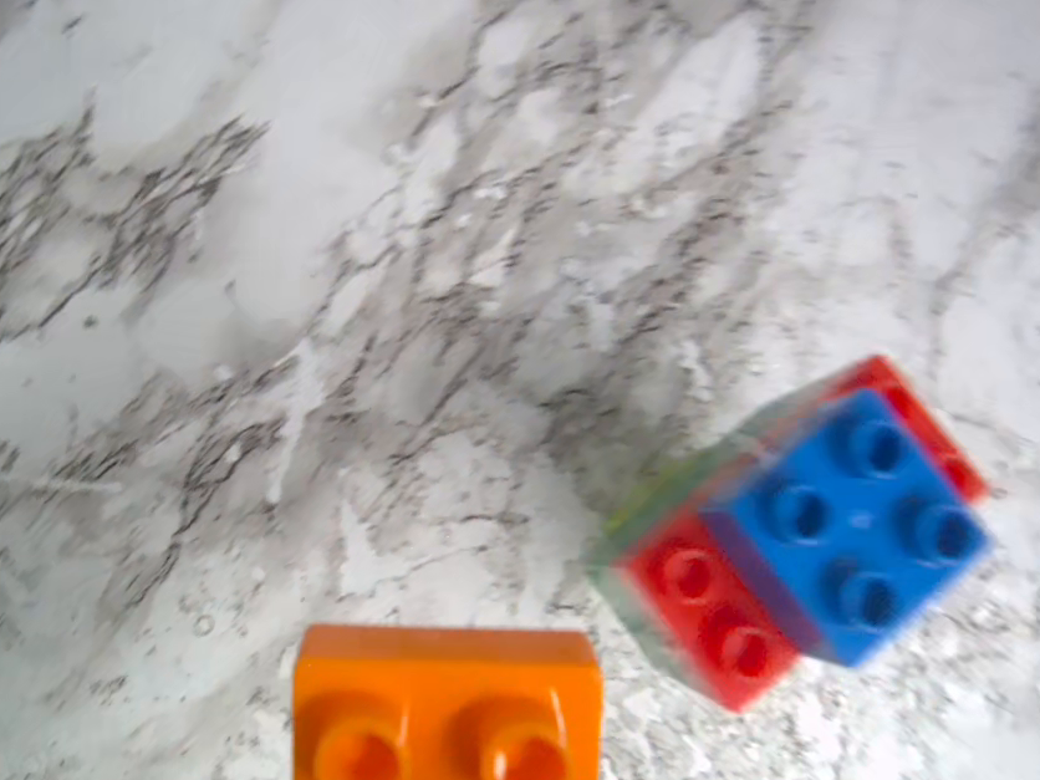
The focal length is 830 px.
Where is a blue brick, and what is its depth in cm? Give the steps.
Pixel: (842, 530)
Edge pixels: (762, 602), (932, 464)
Size in the image = sqrt((932 - 762)**2 + (602 - 464)**2) = 219 px
Real size ~ 3.3 cm
Depth = focal length * real size / size in the image = 830 * 3.3 / 219 = 12.5 cm
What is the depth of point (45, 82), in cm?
25.6
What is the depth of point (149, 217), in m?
0.251
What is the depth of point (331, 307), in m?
0.249
